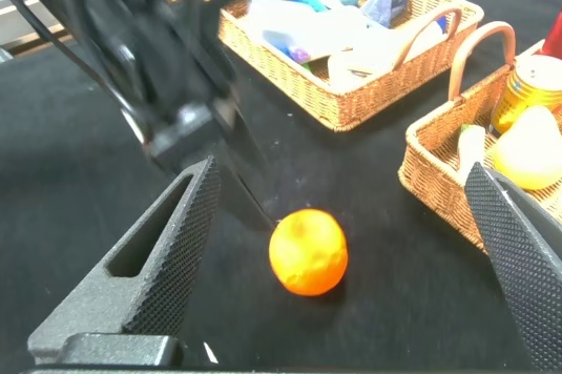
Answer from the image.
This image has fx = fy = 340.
If the gripper were directly over the yellow pear but should be over the orange seen at (x=309, y=244), which way should it shift to correct the error, left or right?
(A) left
(B) right
A
Which of the yellow pear or the orange seen at (x=309, y=244) could be slid right, as the camera sees it, without getting any closer to the other?
(A) the orange
(B) the yellow pear
B
